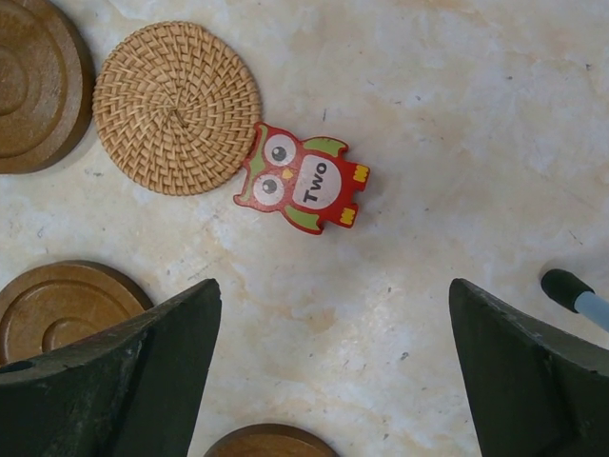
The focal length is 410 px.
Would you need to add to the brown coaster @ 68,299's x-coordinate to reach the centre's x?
yes
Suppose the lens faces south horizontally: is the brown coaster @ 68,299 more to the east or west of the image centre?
east
